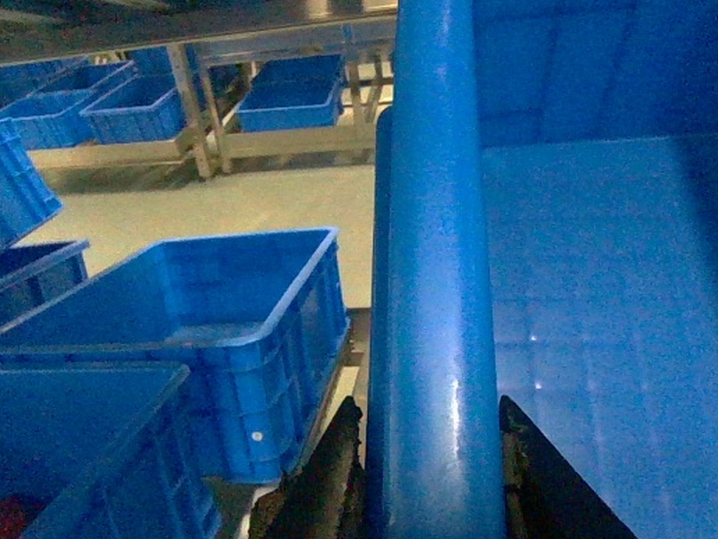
Operator: How much further from the camera does the spot at pixel <173, 16> appear to be than the spot at pixel <441, 283> in millimetres?
Robot: 654
Operator: Range to the spot at pixel <706, 376> in millimetres?
Robot: 222
Operator: Distance of the spot at pixel <429, 195> from the lens in millimetres?
Robot: 99
Operator: Please tell me the depth of the spot at pixel <603, 120> as seen from the camera. I need it in millimetres.
Robot: 261
Operator: In the actual world, the spot at pixel <173, 16> is how far from the spot at pixel <477, 392> in millimetres?
Robot: 792
Operator: Depth reading at the spot at pixel <477, 392> in millimetres?
Robot: 80
